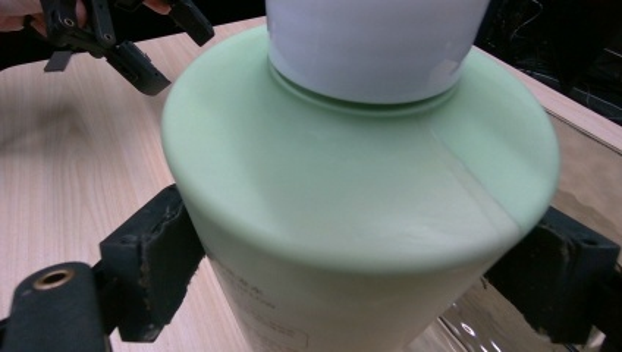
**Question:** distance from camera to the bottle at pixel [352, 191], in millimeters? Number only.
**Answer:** 50

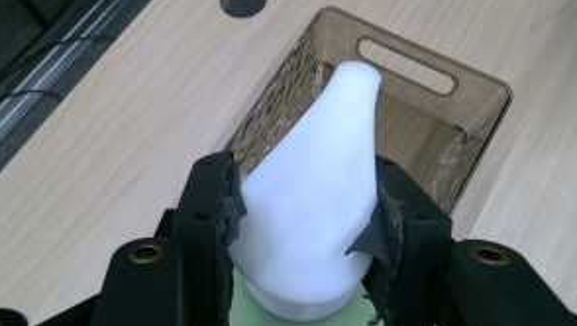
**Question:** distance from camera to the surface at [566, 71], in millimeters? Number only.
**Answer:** 406

